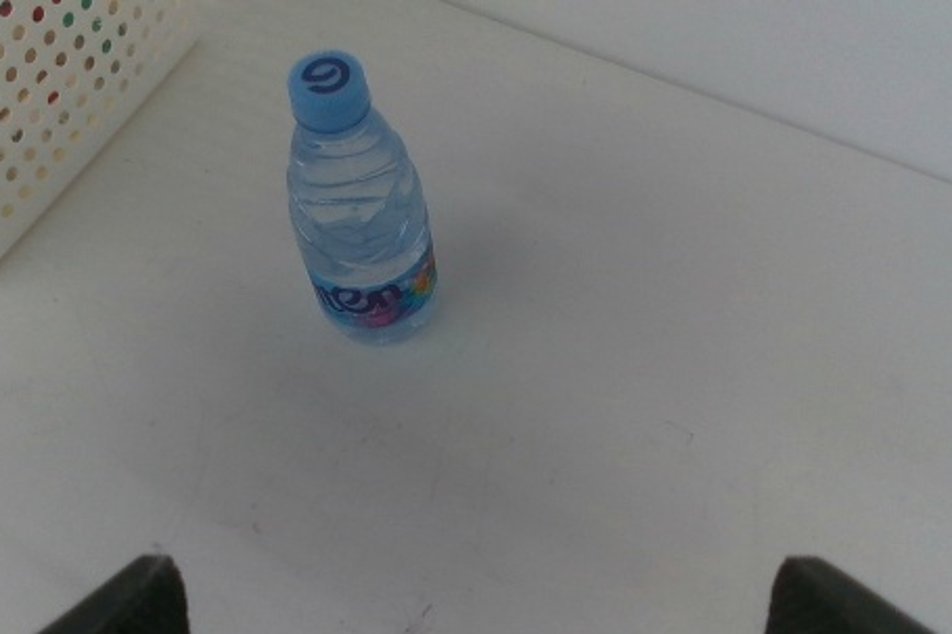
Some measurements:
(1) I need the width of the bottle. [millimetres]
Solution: 61 mm
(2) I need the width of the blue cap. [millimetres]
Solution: 31 mm
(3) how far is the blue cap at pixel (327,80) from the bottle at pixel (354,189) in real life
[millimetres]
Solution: 51 mm
